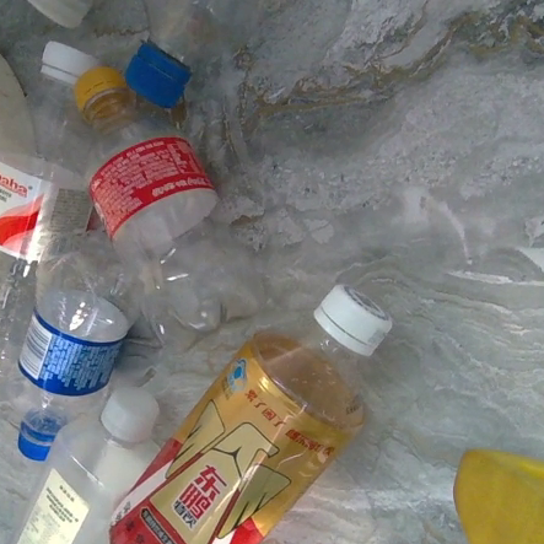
To tow the white-labelled bottle at (31,193) further from the centre of the photo, which side of it should the rope be tied to, left or right?
left
If the white-labelled bottle at (31,193) is dragged toward the white screw cap at (346,313), which side of the white-labelled bottle at (31,193) leads, left or right?
right
